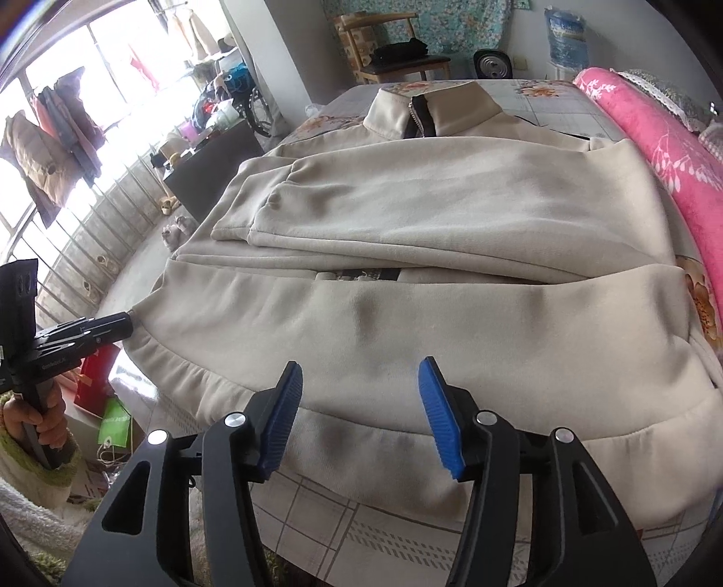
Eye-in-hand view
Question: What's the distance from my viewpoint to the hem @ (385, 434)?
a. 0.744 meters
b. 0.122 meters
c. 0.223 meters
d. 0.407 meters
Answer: b

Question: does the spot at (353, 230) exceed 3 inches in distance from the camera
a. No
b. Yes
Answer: b

